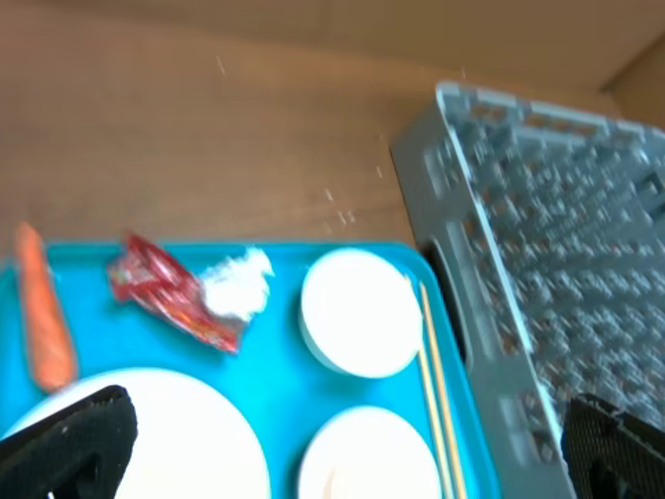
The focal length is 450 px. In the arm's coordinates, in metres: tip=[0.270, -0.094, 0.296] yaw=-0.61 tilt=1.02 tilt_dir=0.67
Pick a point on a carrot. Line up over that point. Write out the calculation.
Carrot: at (51, 352)
Going straight down, the gripper lands at: (176, 468)
Offset right in the picture: about -0.100 m
Offset up in the picture: about 0.070 m
Picture right, in the arm's axes = (cos(yaw), sin(yaw)) = (cos(-0.61), sin(-0.61)) = (0.820, -0.573)
Picture up, in the arm's axes = (-sin(yaw), cos(yaw)) = (0.573, 0.820)
Move = offset right * picture right + offset up * picture up = -0.100 * (0.820, -0.573) + 0.070 * (0.573, 0.820) = (-0.042, 0.115) m
Goal = tip + move = (0.270, -0.094) + (-0.042, 0.115) = (0.228, 0.021) m
Length of the move = sqrt((-0.042)^2 + 0.115^2) = 0.122 m
Already lined up (within 0.02 m)? 0.122 >= 0.02, so no
